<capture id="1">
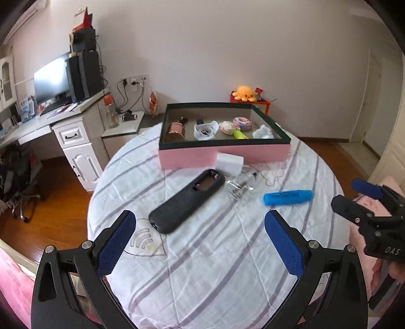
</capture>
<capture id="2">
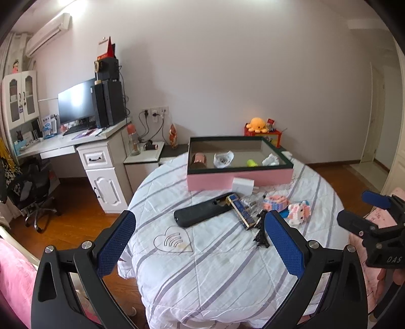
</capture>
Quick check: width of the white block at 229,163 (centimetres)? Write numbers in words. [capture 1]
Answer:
five centimetres
